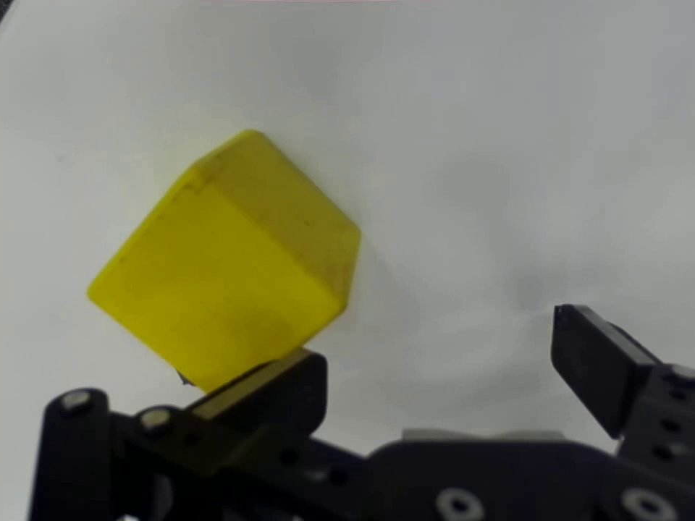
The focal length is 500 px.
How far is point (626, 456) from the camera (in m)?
0.08
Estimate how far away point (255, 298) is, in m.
0.12
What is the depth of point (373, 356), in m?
0.18
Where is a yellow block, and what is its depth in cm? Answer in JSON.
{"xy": [218, 268], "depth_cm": 12.2}
